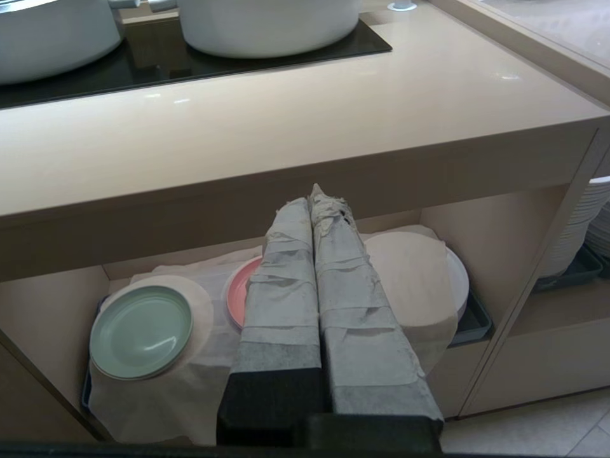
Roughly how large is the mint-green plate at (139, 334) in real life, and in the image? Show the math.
Real size ≈ 18.9 cm
Edge pixels: (92, 360), (189, 307)
Apparent size = √((189 - 92)² + (360 - 307)²) = 111 px
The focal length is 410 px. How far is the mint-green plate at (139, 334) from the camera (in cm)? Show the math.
Distance = focal length · real size / apparent size = 410 · 18.9 / 111 = 69.8 cm
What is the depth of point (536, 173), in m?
0.496
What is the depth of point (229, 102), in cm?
54.1
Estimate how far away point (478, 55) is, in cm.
59.0
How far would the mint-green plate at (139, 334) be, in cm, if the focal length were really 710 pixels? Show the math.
Distance = focal length · real size / apparent size = 710 · 18.9 / 111 = 120.9 cm
